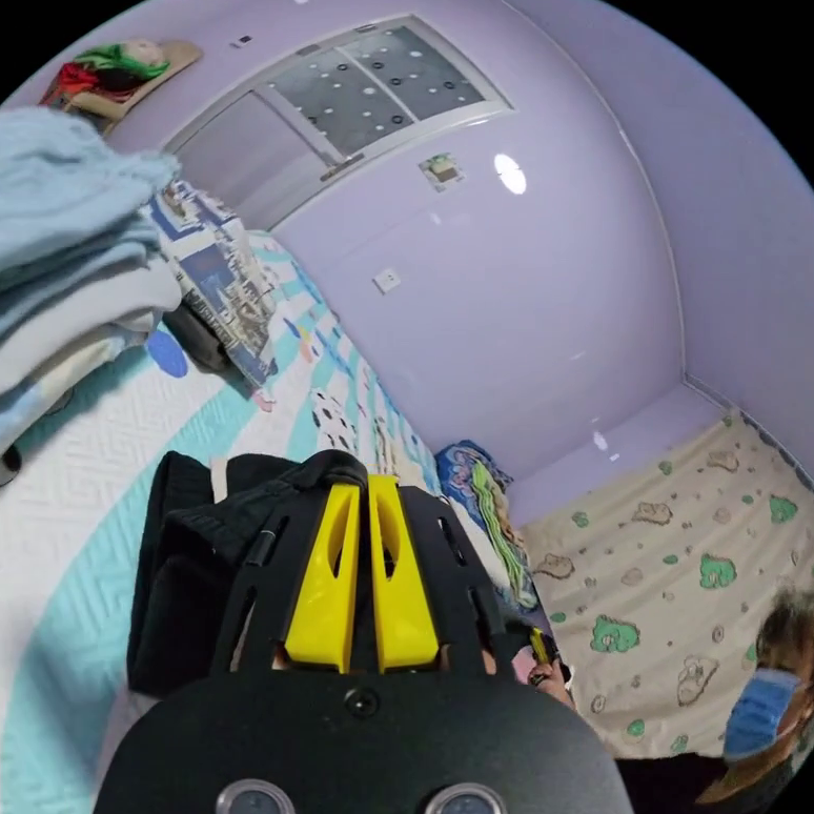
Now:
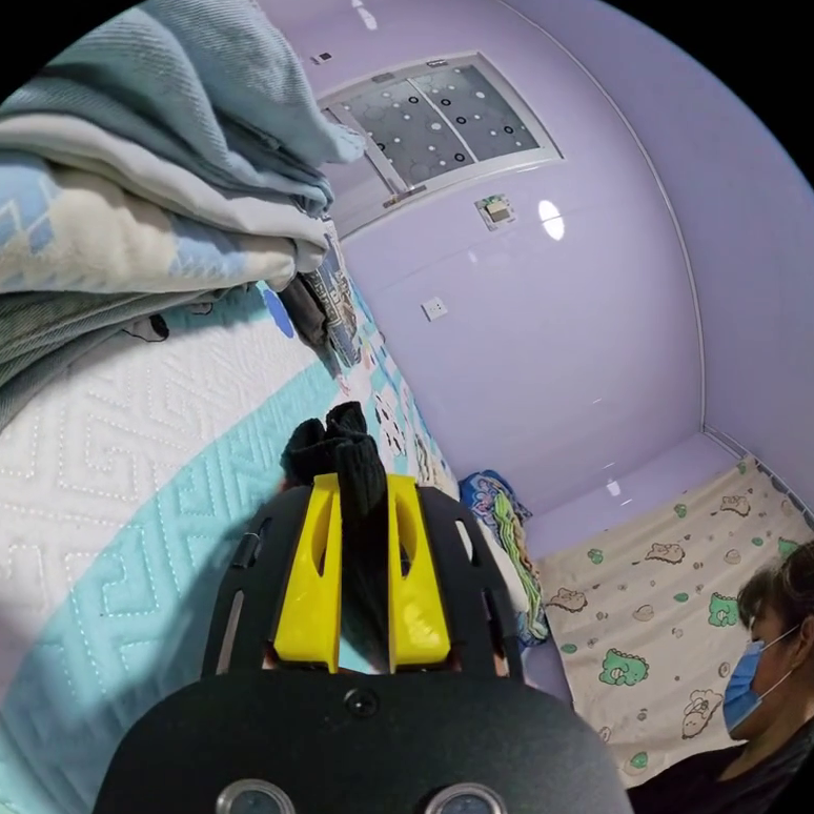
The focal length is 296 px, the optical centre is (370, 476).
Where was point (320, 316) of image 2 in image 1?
[212, 341]
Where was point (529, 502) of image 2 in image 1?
[509, 467]
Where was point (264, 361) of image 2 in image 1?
[136, 430]
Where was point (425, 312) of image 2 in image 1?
[377, 286]
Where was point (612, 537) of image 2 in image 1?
[596, 499]
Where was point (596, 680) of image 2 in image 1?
[588, 648]
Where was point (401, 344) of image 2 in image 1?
[356, 321]
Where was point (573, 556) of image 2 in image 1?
[558, 521]
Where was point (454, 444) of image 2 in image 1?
[427, 415]
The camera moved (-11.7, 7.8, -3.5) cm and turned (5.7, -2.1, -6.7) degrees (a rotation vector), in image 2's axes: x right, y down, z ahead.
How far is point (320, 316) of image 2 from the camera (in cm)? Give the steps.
Same point in image 1: (212, 341)
Lens distortion: too large to triangulate
Depth ~ 44.7 cm
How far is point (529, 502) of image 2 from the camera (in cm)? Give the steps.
Same point in image 1: (509, 467)
Lens distortion: too large to triangulate
Depth ~ 233.0 cm
